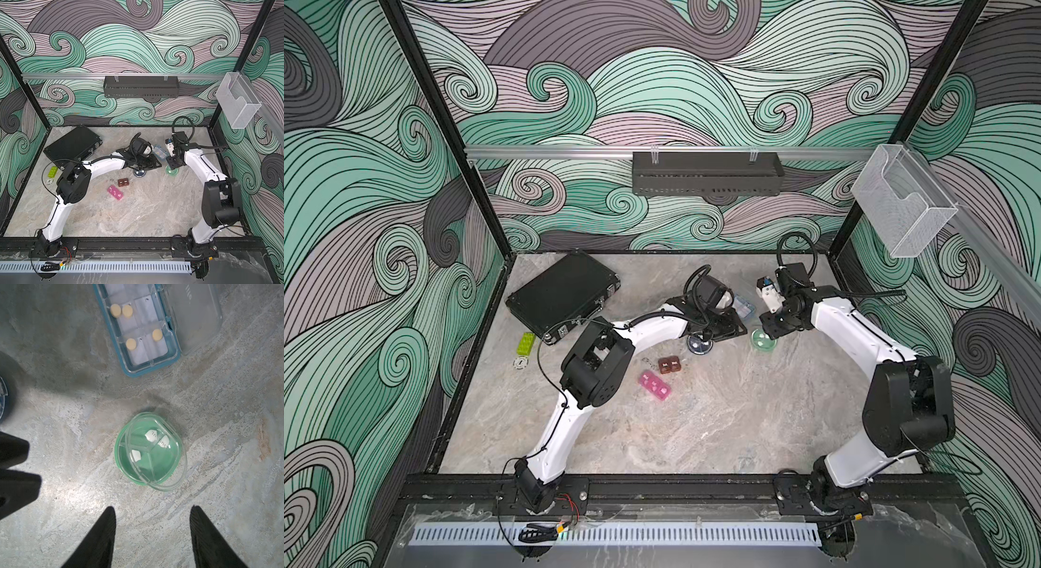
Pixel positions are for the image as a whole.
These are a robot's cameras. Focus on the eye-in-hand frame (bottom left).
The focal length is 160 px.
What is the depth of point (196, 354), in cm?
20.1
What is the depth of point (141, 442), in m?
0.185
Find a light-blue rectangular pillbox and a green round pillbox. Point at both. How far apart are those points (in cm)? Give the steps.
Light-blue rectangular pillbox: pixel (146, 333), depth ~ 18.2 cm
Green round pillbox: pixel (146, 453), depth ~ 18.6 cm
Offset across the image ~ 12.9 cm
Depth offset = 18.6 - 18.2 = 0.4 cm
Total distance = sqrt(offset across the image**2 + depth offset**2) = sqrt(12.9**2 + 0.4**2) = 12.9 cm
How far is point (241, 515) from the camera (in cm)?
23.4
